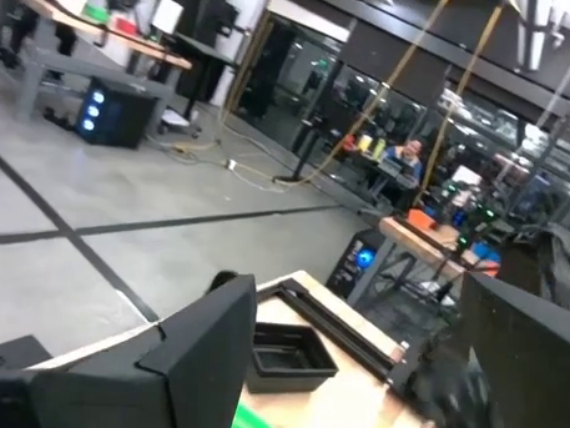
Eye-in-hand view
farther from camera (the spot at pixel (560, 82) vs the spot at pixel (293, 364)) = The spot at pixel (560, 82).
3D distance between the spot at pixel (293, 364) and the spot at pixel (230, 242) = 2.36 metres.
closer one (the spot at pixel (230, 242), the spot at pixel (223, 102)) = The spot at pixel (230, 242).
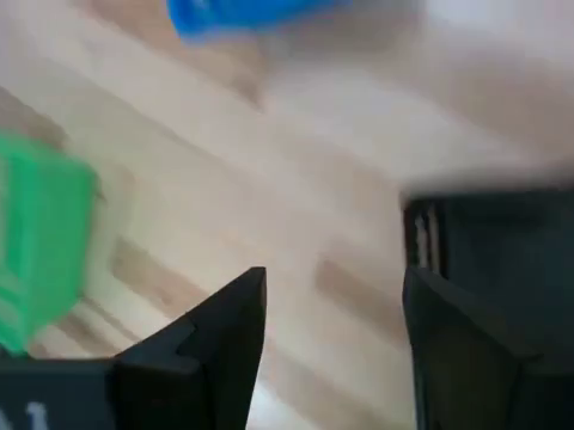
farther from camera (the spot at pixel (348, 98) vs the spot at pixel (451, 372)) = The spot at pixel (348, 98).
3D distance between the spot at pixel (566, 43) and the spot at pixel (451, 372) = 0.19 metres.
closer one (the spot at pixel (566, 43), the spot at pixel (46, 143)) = The spot at pixel (566, 43).
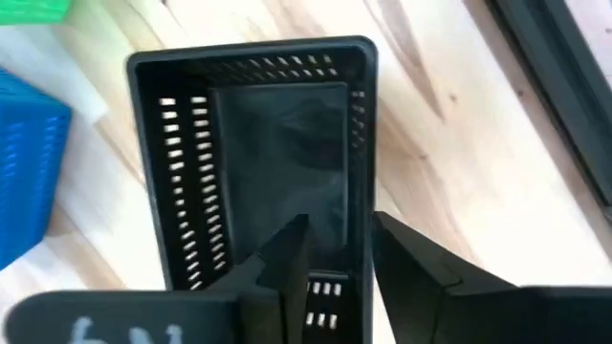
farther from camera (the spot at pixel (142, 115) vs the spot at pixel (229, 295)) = The spot at pixel (142, 115).
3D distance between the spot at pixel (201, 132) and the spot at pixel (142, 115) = 0.04 metres.
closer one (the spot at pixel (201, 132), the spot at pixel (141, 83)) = The spot at pixel (141, 83).
